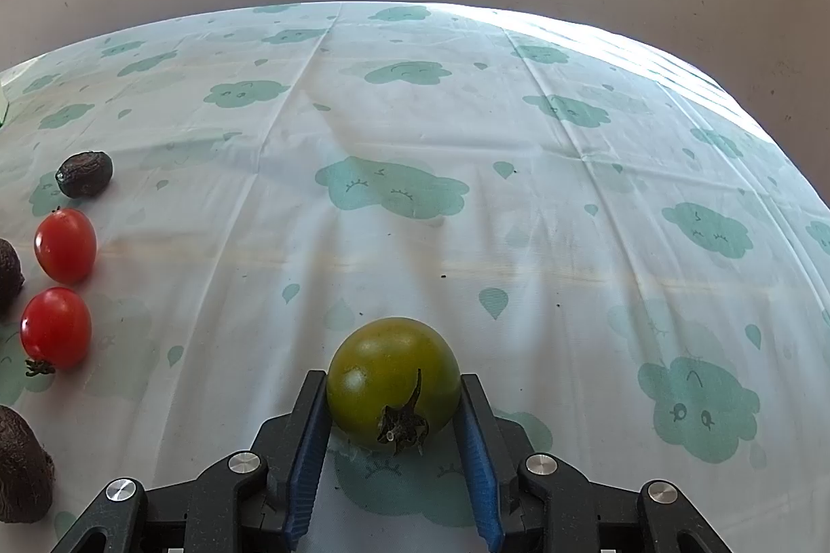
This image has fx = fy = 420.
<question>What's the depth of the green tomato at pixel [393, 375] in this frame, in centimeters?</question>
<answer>It's 9.9 cm away.</answer>
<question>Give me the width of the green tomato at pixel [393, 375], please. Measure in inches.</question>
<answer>1.4 in or so.</answer>
